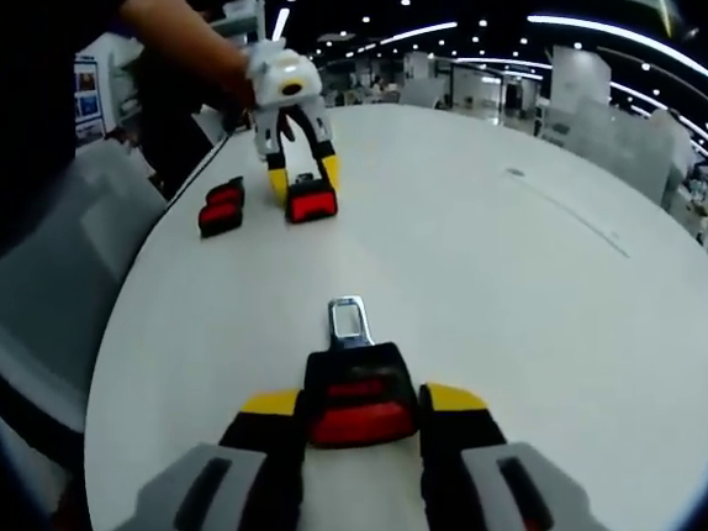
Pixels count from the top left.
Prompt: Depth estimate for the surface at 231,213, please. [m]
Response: Approximately 0.266 m

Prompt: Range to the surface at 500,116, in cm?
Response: Approximately 446.6 cm

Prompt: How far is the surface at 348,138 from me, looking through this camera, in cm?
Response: Approximately 60.6 cm

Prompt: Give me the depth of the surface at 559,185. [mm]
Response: Approximately 354 mm

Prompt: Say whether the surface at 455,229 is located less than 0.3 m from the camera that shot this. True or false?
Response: True

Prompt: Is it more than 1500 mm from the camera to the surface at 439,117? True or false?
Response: False

